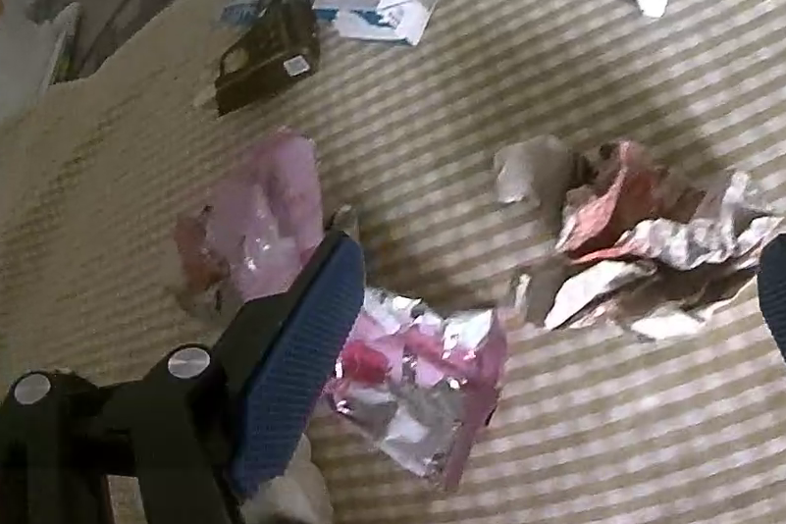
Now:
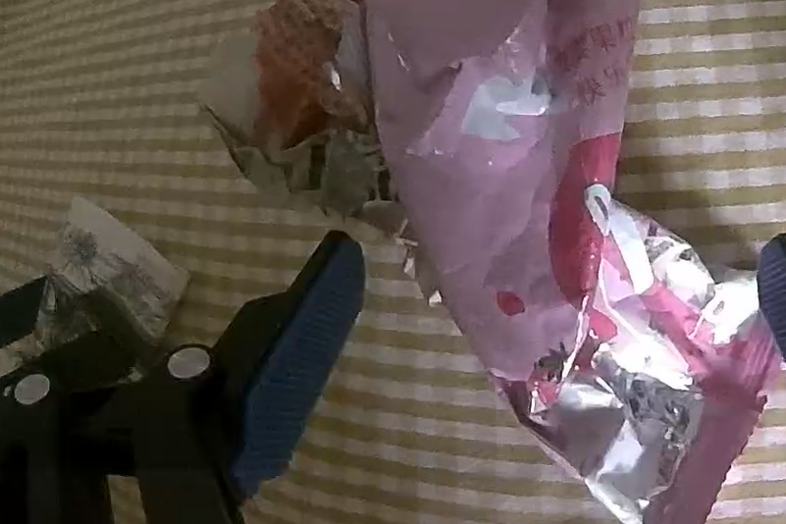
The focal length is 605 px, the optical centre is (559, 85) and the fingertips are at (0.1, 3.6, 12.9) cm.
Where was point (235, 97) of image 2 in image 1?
[175, 274]
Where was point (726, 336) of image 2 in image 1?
[472, 353]
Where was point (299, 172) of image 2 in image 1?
[214, 306]
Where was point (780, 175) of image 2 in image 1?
[487, 245]
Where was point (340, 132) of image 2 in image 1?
[224, 279]
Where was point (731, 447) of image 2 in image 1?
[482, 421]
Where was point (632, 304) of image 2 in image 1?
[391, 341]
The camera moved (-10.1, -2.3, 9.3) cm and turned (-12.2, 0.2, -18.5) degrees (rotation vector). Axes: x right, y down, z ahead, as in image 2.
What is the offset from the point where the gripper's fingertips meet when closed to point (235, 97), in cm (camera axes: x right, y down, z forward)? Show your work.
Same point in image 1: (175, 274)
Lens distortion: too large to triangulate
Depth ≈ 12.4 cm
Right of the camera ≈ -7.4 cm
Down from the camera ≈ 0.3 cm
From the fingertips = (right, down, depth) - fingertips = (-7.4, 0.3, 12.4) - (0.1, 3.6, 12.9) = (-7.5, -3.3, -0.5) cm
Between the fingers? no
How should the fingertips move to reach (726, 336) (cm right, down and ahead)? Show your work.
Same point in image 1: (472, 353)
Lens distortion: too large to triangulate
Depth ≈ 14.0 cm
Right of the camera ≈ 4.2 cm
Down from the camera ≈ 6.4 cm
From the fingertips = (right, down, depth) - fingertips = (4.2, 6.4, 14.0) - (0.1, 3.6, 12.9) = (4.1, 2.8, 1.1) cm
Between the fingers? no
